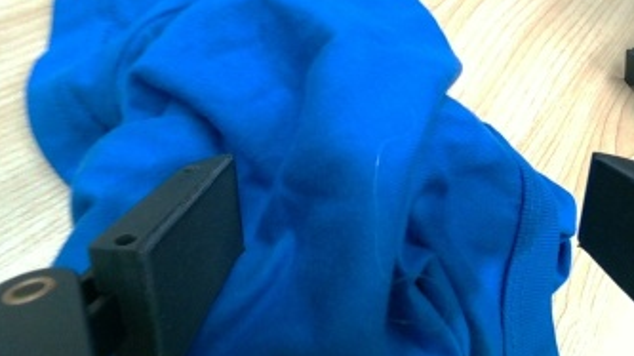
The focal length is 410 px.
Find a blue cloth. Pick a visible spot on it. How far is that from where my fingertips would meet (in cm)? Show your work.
Where the fingertips would meet: pixel (403, 178), depth ≈ 11.4 cm
Blue cloth: pixel (240, 46), depth ≈ 10.0 cm
Forward = object depth - fingertip depth = 10.0 - 11.4 = -1.4 cm
Right of the fingertips ≈ -4.0 cm
Down from the fingertips ≈ -3.3 cm
Total distance = √(forward² + right² + down²) = √((-1.4)² + (-4.0)² + (-3.3)²) = 5.4 cm
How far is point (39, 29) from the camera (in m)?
0.14
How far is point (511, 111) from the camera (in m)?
0.20
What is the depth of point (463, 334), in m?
0.10
